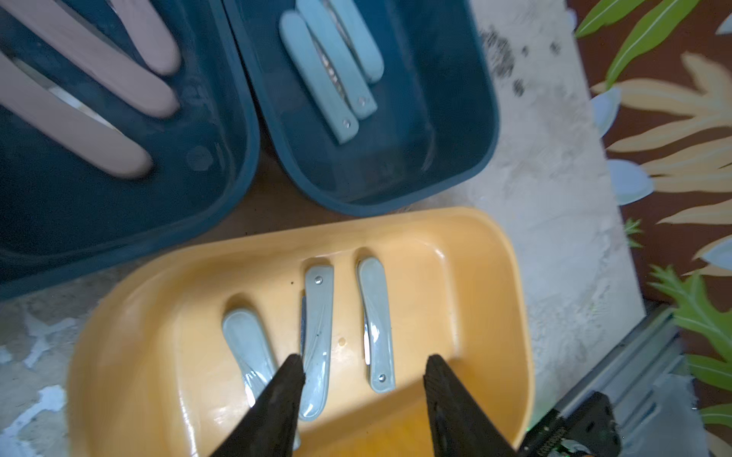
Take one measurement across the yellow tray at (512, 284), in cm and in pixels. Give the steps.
Actual size ≈ 24.6 cm
Edge pixels: (69, 372), (527, 323)
Size in the image = sqrt((527 - 69)^2 + (372 - 323)^2) = 461 px
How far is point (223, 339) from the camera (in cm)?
16.8
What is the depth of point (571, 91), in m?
0.336
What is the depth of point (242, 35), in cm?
12.6
